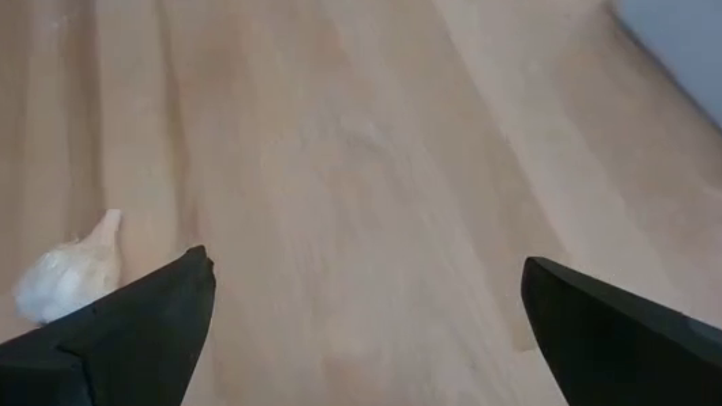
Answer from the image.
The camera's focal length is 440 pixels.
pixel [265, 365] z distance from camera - 20.7 centimetres
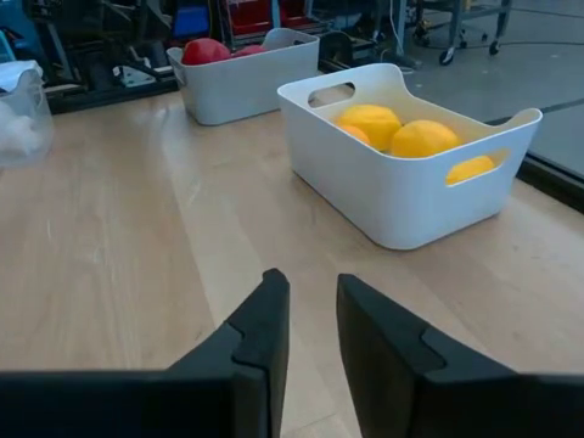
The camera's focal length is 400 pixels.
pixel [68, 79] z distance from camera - 63.6 centimetres
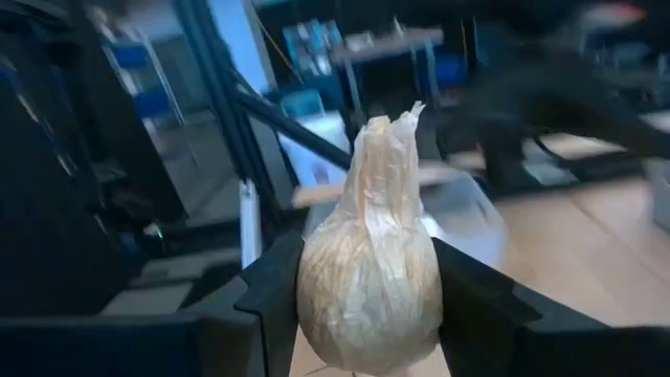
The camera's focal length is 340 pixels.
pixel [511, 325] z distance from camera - 6.2 centimetres
